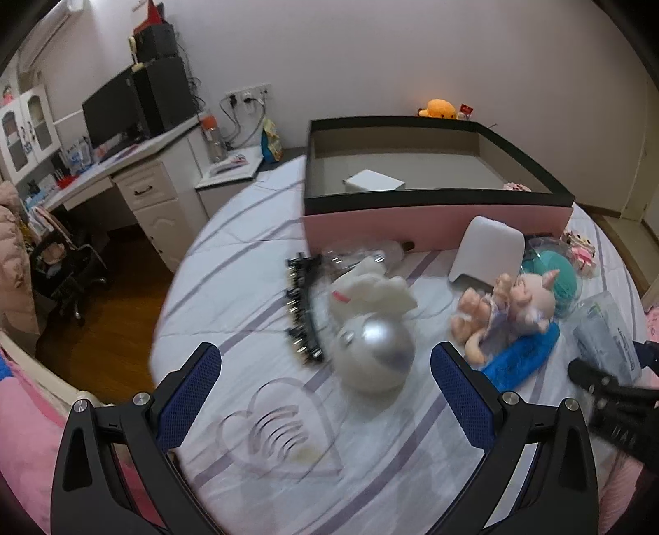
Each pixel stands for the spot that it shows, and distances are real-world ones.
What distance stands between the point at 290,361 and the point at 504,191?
21.1 centimetres

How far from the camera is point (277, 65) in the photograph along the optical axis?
3.028ft

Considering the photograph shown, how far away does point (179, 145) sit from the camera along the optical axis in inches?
34.63

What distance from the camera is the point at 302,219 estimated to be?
18.3 cm

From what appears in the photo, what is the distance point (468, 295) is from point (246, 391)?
148 millimetres

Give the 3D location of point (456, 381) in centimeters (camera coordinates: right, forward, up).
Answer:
(5.1, 8.1, -4.2)

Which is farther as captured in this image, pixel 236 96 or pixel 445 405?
pixel 236 96

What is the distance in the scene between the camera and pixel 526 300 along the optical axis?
0.384 ft

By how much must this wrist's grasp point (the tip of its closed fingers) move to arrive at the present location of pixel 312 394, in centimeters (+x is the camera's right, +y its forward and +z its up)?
(-0.6, 0.4, -3.6)

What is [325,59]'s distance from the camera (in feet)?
2.968

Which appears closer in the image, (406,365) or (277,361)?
(406,365)

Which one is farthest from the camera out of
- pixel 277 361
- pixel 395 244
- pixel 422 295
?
pixel 395 244

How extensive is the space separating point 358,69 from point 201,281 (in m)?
1.264

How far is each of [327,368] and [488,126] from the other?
5.296ft

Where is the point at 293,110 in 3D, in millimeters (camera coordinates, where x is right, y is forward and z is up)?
(-154, 1109, 826)

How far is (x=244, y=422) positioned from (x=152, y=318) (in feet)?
4.198

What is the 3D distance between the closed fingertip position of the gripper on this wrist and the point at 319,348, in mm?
22

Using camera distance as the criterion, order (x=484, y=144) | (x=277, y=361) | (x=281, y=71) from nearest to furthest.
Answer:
(x=277, y=361) → (x=484, y=144) → (x=281, y=71)

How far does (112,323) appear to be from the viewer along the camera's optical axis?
3.521 ft

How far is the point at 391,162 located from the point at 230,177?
35.48 inches

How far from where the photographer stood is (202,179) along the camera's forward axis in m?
1.061

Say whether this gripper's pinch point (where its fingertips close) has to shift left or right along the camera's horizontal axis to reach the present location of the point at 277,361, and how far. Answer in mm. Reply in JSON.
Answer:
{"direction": "left", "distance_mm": 29}

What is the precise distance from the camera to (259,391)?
0.451 ft

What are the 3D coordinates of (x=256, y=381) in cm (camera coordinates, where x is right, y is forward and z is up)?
(-4.1, 14.2, -6.8)

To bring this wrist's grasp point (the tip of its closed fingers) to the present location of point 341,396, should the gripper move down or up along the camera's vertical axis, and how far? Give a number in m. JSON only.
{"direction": "down", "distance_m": 0.037}

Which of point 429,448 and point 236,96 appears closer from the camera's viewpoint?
point 429,448

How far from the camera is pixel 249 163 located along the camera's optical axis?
3.564 ft
